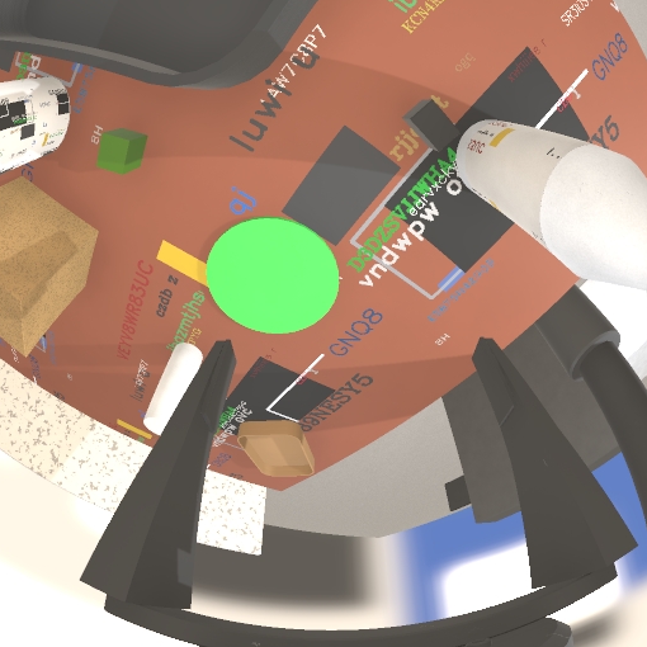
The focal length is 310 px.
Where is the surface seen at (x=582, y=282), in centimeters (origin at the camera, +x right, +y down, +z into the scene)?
(142.0, -21.0, 124.4)

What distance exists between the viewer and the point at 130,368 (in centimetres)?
30.7

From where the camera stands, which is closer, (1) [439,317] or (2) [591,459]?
(1) [439,317]

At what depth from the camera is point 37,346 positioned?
0.961ft

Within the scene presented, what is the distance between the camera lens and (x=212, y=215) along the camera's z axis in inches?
7.79

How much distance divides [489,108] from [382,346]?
0.218m

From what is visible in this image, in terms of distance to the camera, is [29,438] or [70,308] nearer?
[70,308]

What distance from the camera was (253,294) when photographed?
237 millimetres

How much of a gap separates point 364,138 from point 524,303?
0.209 meters

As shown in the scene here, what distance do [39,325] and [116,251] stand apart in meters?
0.090

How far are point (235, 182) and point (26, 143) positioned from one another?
0.516ft

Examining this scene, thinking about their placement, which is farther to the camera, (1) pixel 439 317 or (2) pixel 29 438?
(2) pixel 29 438

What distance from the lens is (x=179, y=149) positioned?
166 mm

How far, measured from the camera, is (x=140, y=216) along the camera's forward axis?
195 mm

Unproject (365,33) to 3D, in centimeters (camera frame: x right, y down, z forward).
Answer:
(2.4, -16.9, 12.1)

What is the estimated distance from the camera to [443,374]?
308mm

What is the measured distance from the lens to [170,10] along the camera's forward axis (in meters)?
0.099
